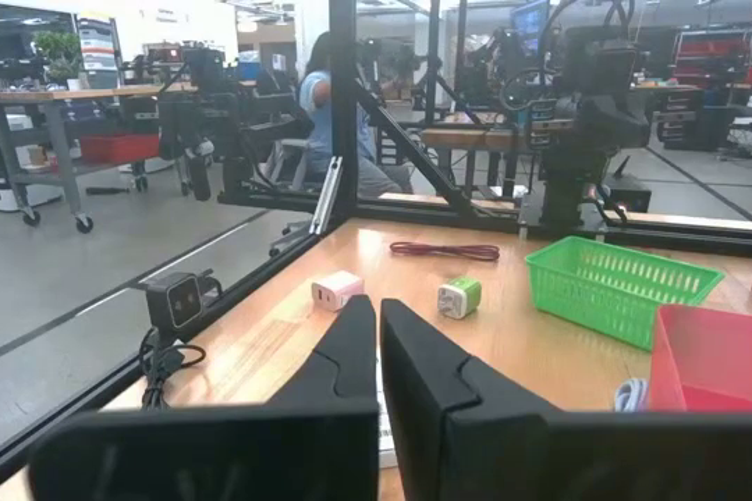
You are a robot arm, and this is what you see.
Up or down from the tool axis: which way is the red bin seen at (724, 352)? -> down
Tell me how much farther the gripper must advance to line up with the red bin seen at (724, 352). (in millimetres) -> 200 mm
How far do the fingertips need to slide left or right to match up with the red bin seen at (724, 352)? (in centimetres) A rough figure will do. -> right by 28 cm
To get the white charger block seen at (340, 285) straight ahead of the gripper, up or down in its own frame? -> down
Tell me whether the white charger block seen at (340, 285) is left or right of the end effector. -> left
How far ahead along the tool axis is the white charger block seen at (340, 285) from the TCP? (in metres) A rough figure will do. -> 0.35 m
